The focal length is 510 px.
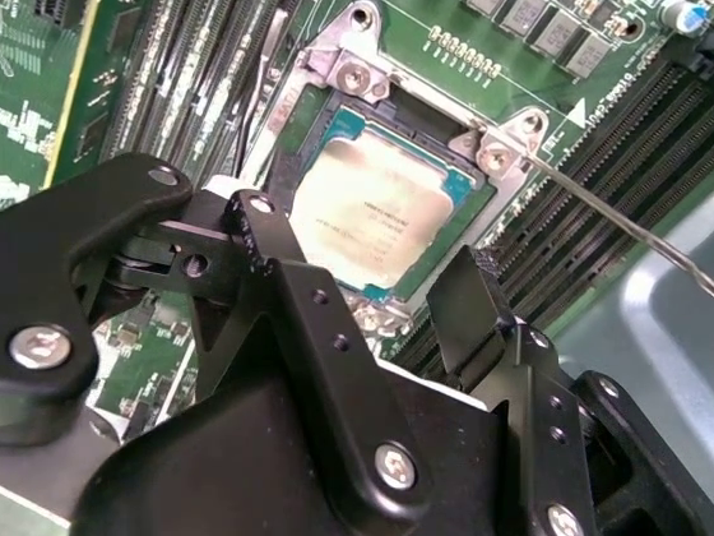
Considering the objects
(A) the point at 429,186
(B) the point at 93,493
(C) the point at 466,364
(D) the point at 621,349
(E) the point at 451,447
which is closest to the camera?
(B) the point at 93,493

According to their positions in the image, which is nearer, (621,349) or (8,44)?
(8,44)

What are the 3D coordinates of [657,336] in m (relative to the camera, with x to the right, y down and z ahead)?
(0.093, 0.021, 0.159)

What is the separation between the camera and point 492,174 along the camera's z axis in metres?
0.145

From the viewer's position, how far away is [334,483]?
0.061 meters

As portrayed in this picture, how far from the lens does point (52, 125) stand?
0.142 m

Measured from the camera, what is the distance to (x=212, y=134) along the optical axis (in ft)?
0.466

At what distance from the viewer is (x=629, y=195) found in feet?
0.505

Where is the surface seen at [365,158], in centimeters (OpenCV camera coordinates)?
(0.2, -3.1, 14.1)

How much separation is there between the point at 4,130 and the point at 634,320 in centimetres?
20.4

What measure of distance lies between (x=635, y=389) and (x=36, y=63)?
0.645 feet

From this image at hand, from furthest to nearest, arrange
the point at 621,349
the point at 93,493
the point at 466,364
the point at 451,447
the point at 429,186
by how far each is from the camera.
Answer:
the point at 621,349 → the point at 429,186 → the point at 466,364 → the point at 451,447 → the point at 93,493

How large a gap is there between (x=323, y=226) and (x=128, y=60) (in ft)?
0.228

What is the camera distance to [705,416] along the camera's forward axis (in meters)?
0.136

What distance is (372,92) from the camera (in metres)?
0.135

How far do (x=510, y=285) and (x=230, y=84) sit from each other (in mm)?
111

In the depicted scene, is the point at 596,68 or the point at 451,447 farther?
the point at 596,68

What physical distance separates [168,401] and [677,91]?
210 millimetres

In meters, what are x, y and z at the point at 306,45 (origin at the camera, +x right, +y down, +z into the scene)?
(-0.013, -0.058, 0.129)

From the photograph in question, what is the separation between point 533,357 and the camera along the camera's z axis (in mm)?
112

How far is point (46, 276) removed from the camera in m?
0.066

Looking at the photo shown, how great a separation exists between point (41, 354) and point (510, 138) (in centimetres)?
12.5
